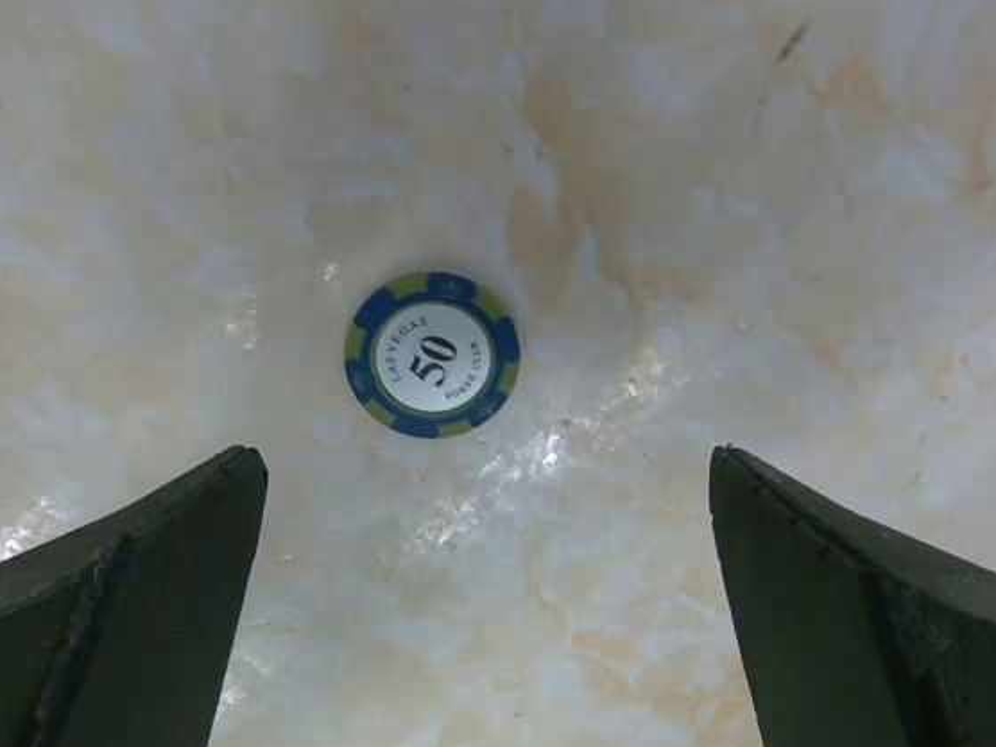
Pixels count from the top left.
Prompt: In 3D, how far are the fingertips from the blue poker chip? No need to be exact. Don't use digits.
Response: Four centimetres.

